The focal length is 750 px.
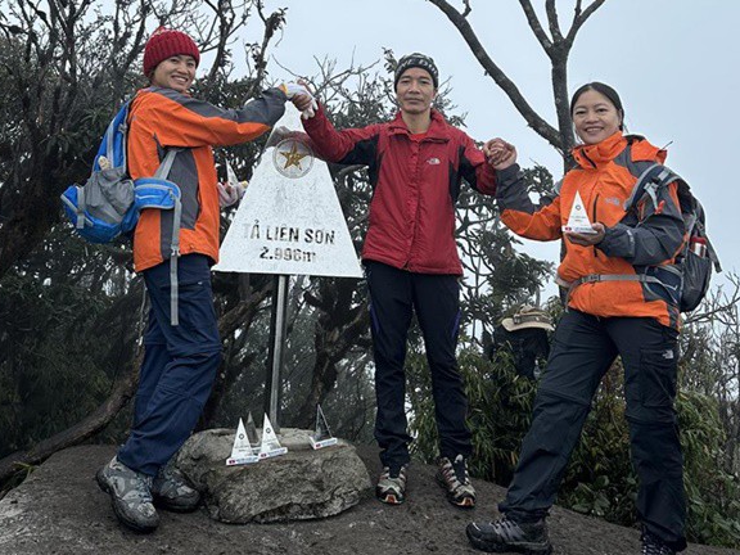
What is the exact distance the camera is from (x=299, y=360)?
1781cm

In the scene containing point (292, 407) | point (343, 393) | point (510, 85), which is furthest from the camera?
point (343, 393)

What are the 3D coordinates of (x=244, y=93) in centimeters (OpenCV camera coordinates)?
(-149, -220, 896)

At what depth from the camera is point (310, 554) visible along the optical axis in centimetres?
339

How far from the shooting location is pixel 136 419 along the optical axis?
149 inches

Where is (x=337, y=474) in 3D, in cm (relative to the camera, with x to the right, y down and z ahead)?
(-17, 102, 389)

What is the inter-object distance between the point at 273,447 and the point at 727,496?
3.78 metres

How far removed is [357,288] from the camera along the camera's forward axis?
9968 mm

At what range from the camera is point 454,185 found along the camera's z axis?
4.17 m

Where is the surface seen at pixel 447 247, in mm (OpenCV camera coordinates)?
(416, -162, 4029)

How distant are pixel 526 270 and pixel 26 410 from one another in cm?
737

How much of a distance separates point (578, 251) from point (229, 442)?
6.85 ft

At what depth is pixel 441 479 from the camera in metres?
4.21

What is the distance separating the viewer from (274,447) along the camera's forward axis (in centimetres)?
389

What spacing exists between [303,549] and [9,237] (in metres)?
5.56

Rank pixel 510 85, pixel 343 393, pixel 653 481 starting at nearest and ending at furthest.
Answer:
pixel 653 481
pixel 510 85
pixel 343 393

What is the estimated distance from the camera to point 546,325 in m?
5.91

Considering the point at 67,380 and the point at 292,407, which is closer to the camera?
the point at 67,380

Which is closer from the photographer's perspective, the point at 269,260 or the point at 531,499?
the point at 531,499

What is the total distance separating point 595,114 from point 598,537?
85.4 inches

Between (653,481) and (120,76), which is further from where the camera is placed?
(120,76)

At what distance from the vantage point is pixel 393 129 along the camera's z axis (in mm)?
4165

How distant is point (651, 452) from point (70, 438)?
18.7 ft
